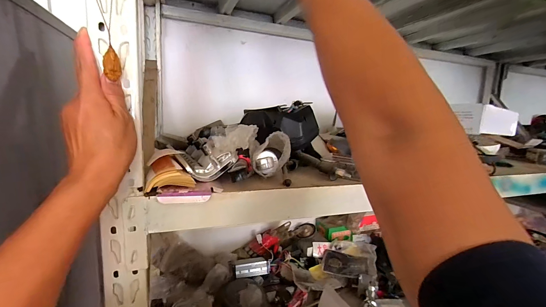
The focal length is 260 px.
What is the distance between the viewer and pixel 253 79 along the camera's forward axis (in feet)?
2.875

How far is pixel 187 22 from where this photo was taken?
0.767 meters

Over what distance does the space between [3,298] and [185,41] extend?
757 mm

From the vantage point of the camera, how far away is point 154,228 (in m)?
0.340

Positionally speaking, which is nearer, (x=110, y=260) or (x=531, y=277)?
(x=531, y=277)

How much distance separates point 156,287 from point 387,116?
77.8cm

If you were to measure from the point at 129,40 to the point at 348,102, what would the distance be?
255 millimetres

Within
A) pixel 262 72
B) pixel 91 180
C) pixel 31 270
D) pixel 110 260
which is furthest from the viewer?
pixel 262 72

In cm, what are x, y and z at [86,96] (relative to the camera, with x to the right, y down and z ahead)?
(-19.3, -5.9, 26.8)

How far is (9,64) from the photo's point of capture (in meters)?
0.616

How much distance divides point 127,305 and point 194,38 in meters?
0.724

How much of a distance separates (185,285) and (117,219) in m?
0.554

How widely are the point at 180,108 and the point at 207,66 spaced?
0.532 feet

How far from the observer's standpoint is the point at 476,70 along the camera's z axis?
1.187 metres

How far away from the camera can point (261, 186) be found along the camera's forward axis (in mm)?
405

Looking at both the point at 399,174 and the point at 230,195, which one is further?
the point at 230,195

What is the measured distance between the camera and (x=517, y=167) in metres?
0.667

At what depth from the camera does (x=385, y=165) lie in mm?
209

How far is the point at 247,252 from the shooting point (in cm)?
91.2

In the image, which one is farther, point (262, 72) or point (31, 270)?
point (262, 72)

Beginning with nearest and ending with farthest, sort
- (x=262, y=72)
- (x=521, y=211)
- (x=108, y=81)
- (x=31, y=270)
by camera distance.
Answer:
(x=31, y=270) < (x=108, y=81) < (x=262, y=72) < (x=521, y=211)

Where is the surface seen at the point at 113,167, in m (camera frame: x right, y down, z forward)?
(-0.165, 0.015, 0.269)

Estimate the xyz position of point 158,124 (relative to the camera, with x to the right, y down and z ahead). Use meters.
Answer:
(-0.330, -0.084, 0.746)
